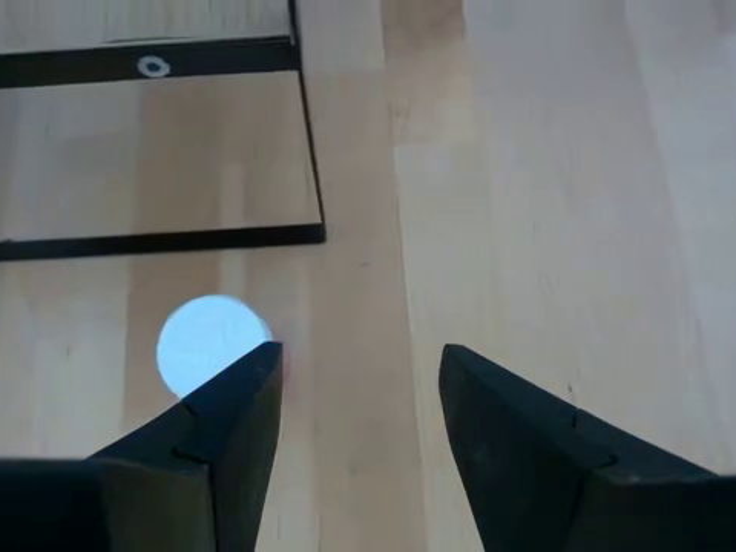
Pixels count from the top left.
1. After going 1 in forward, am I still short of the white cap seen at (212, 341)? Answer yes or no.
Yes.
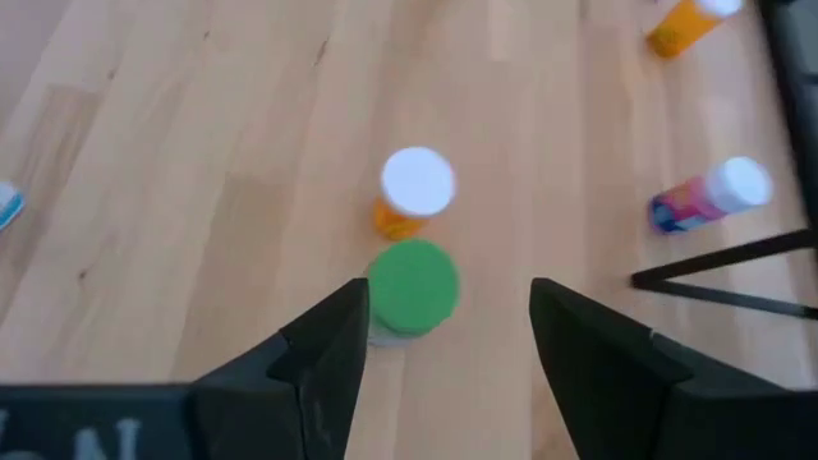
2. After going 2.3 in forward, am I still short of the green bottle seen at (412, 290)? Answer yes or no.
Yes.
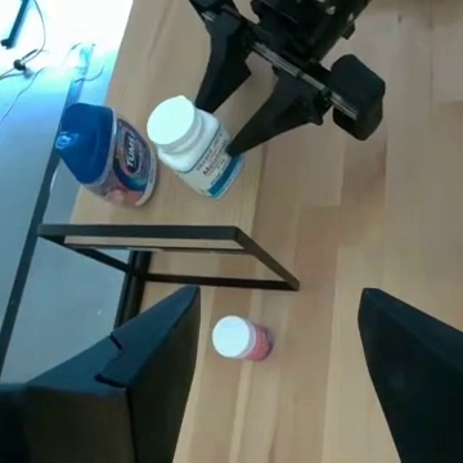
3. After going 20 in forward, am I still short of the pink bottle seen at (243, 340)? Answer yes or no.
No.
